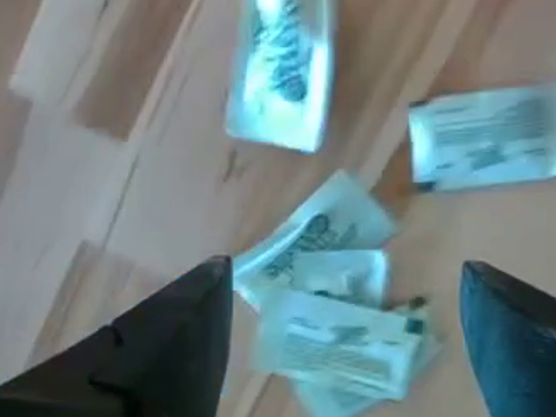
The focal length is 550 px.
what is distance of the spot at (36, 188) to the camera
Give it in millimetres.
202 mm

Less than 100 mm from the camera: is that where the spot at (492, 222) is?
nope

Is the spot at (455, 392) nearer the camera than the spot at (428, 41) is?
nope

